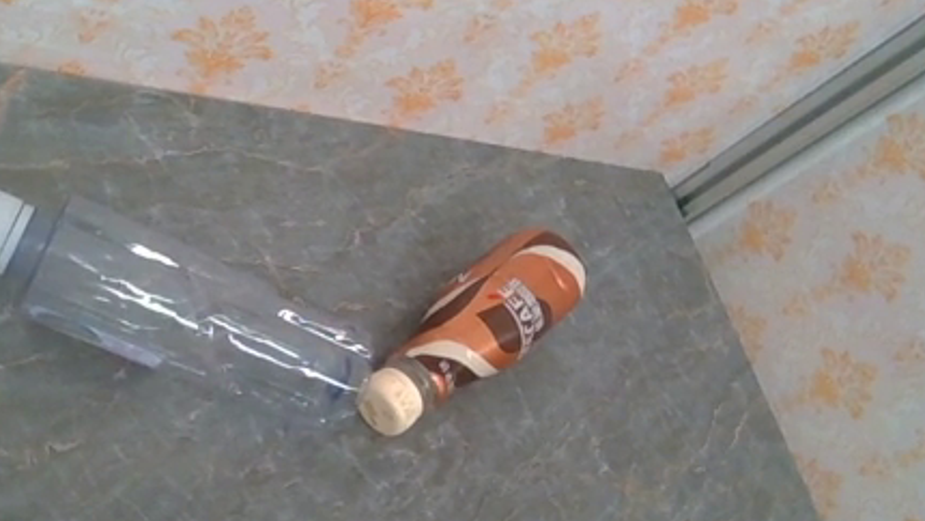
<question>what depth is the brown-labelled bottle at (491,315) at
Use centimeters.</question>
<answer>45.5 cm</answer>
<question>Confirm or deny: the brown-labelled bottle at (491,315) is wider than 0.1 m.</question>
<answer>no</answer>
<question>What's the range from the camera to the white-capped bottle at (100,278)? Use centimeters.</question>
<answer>34.6 cm</answer>
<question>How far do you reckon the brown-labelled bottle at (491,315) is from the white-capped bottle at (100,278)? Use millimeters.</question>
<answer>210 mm</answer>
